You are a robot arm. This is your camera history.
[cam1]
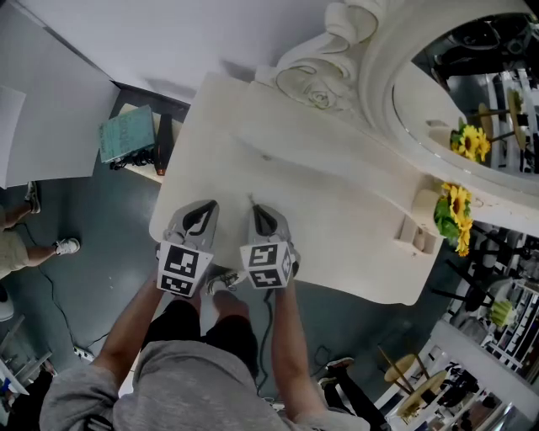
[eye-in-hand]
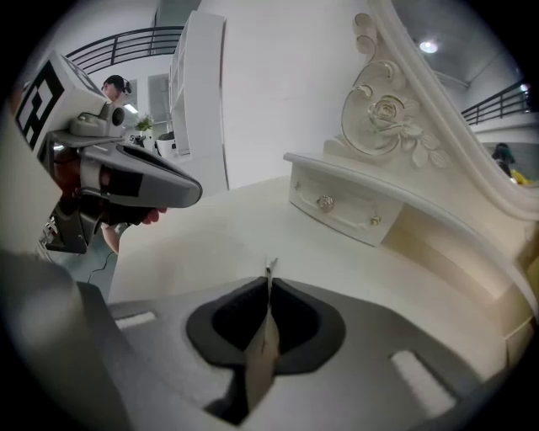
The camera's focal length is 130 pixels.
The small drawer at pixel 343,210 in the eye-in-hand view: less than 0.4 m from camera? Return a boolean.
True
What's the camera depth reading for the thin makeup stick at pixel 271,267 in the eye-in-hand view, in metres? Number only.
0.132
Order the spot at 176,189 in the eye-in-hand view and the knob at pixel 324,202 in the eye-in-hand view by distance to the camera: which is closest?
spot at 176,189 in the eye-in-hand view
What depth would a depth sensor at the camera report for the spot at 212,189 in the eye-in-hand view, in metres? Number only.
1.002
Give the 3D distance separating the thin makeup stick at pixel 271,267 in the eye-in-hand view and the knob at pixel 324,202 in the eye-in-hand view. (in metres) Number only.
0.114
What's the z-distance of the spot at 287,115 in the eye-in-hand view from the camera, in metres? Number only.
0.356
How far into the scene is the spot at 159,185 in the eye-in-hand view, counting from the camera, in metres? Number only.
0.072
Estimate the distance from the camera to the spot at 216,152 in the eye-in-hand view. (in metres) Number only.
0.860
